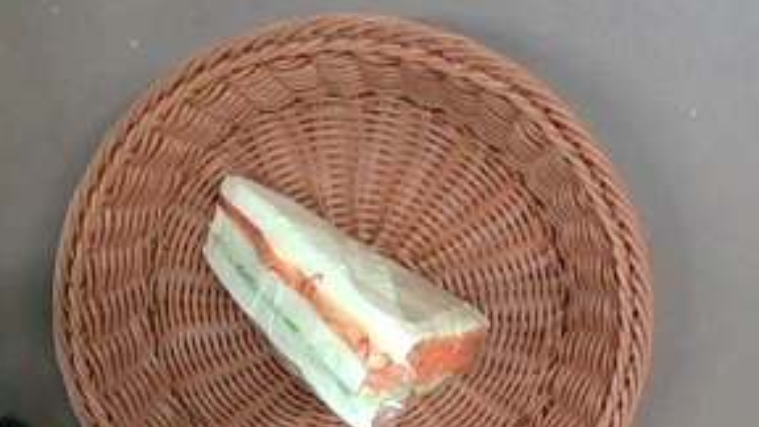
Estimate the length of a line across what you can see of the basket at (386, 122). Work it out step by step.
Physical span ≈ 28.8 cm
Edge pixels: (56, 304), (649, 304)
Apparent span = 649 - 56 = 593 px
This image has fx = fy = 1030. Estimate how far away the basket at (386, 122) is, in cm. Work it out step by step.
Distance from the camera = focal length · physical span / apparent span = 1030 · 28.8 / 593 = 50.0 cm
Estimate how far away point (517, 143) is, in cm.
50.0
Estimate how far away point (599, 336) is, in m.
0.516
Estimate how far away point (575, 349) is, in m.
0.530
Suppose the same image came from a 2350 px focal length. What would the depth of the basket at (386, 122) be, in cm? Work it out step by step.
Distance from the camera = focal length · physical span / apparent span = 2350 · 28.8 / 593 = 114.1 cm
